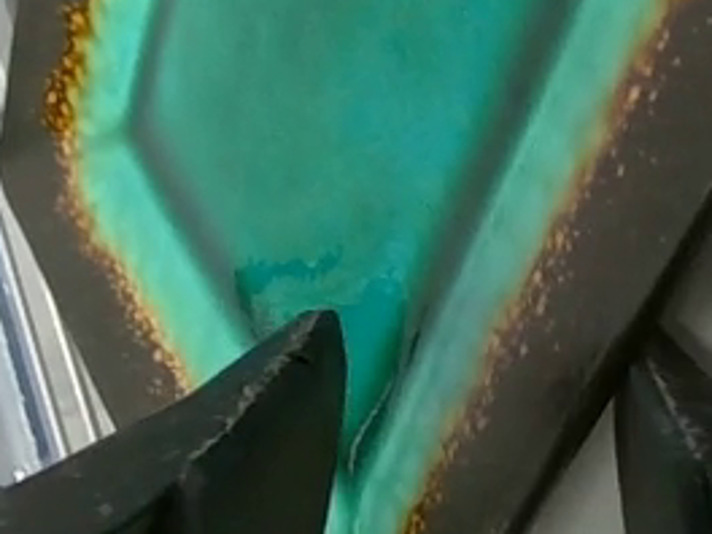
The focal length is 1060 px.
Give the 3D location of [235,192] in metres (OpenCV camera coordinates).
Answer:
(-0.023, -0.015, 0.219)

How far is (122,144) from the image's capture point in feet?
0.861

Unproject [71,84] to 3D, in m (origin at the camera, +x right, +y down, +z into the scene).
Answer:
(-0.071, -0.046, 0.279)

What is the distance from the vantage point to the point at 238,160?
0.711 ft

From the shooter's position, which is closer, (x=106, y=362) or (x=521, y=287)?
(x=521, y=287)

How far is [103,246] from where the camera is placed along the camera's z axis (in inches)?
10.64

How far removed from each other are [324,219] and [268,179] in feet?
0.069

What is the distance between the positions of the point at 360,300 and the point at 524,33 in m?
0.060

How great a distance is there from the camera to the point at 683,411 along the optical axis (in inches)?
3.95

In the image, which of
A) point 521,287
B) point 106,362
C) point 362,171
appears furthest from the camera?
point 106,362

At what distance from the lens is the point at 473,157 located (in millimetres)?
157

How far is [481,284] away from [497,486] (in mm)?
30

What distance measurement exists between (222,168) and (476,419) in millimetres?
88

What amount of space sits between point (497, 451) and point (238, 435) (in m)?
0.063

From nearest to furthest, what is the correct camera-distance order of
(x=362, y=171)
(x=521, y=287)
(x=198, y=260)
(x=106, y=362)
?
(x=521, y=287), (x=362, y=171), (x=198, y=260), (x=106, y=362)

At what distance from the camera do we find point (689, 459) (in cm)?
8.9

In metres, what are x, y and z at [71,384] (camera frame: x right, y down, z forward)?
(-0.093, 0.039, 0.371)

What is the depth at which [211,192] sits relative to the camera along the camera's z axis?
0.743 ft

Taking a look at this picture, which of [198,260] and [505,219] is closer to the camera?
[505,219]

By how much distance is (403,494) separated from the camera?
0.175 metres

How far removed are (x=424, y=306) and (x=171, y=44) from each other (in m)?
0.100

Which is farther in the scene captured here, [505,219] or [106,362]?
[106,362]

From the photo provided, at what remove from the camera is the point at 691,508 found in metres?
0.084
